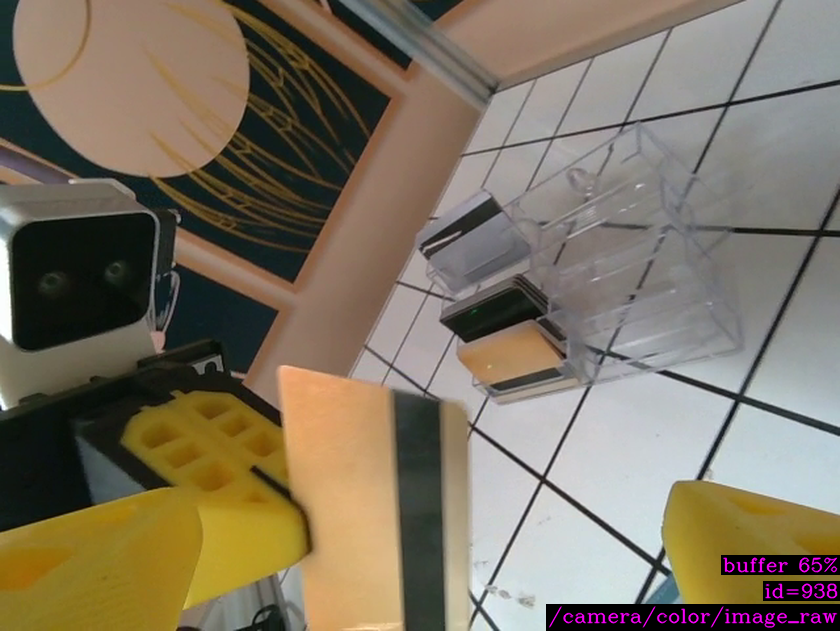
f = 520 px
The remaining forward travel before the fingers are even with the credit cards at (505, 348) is 27 cm.
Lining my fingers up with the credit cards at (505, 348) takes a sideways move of 6 cm to the right.
